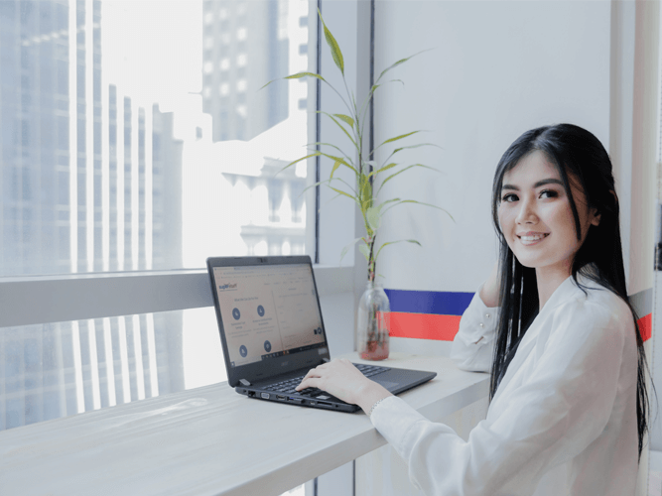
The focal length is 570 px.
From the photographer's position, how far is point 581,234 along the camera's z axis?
3.62ft

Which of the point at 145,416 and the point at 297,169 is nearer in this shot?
the point at 145,416

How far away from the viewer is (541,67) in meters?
1.68

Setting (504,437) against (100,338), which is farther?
(100,338)

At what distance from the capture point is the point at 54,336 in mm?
1235

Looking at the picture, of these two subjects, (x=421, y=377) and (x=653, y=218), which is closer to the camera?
(x=421, y=377)

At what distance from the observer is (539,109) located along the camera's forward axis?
1685mm

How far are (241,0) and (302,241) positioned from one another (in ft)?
2.54

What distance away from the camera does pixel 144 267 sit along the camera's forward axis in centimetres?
141

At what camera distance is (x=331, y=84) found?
1861 millimetres

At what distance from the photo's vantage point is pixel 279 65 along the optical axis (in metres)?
1.85

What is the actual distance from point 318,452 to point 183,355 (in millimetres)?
792

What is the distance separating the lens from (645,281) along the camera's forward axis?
2115 millimetres

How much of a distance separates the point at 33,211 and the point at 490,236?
1.24 m

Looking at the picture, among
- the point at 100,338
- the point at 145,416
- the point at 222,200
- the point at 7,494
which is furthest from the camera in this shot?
the point at 222,200

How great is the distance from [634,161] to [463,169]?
21.6 inches

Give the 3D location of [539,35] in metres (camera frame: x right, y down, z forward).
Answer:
(0.61, -0.62, 1.68)

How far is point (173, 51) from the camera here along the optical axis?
1.47 metres

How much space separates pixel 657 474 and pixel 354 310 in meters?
2.06

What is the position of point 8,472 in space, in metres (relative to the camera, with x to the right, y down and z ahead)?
(-0.43, 0.30, 0.76)

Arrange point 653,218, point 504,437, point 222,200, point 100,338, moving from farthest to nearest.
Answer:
1. point 653,218
2. point 222,200
3. point 100,338
4. point 504,437

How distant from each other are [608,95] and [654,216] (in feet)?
2.76

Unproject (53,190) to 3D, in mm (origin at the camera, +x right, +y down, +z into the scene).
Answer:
(-585, -120, 1194)
